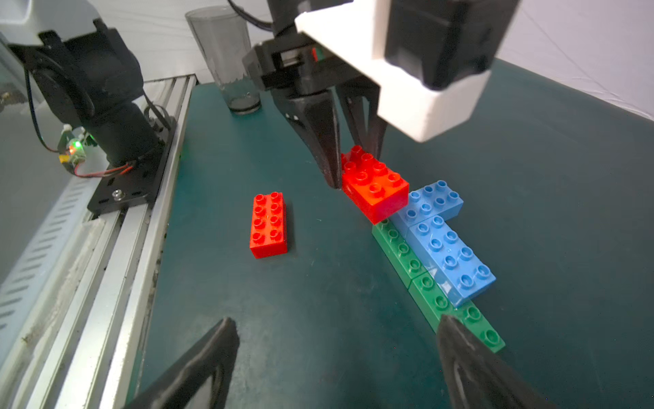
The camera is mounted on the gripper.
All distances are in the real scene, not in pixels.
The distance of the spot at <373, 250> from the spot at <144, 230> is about 26.1 cm.
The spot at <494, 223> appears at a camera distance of 26.0 cm.
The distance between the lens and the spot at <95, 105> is 25.1 cm.
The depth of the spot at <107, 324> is 19.4 cm.
